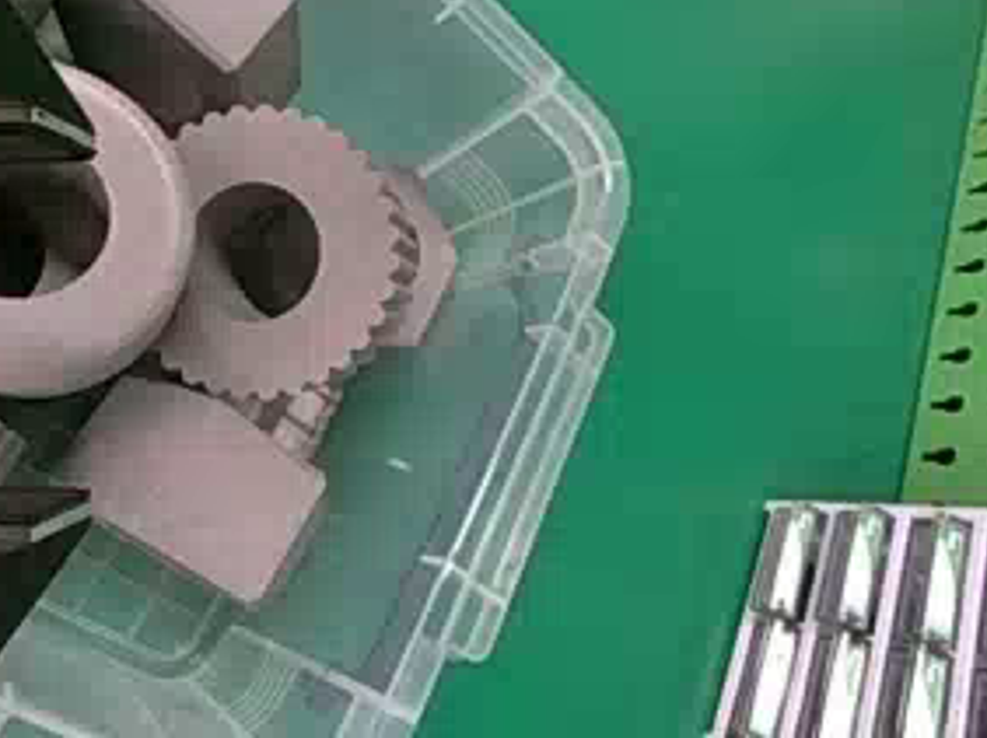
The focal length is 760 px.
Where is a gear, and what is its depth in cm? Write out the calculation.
Position in the image: (302, 169)
Opposite edges: (278, 393), (306, 119)
Size in the image = √((306 − 278)² + (393 − 119)²) = 275 px
Physical size ≈ 9.7 cm
Distance = focal length × physical size / size in the image = 760 × 9.7 / 275 = 26.8 cm
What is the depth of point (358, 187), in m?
0.266
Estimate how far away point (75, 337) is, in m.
0.213
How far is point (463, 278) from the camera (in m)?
0.353
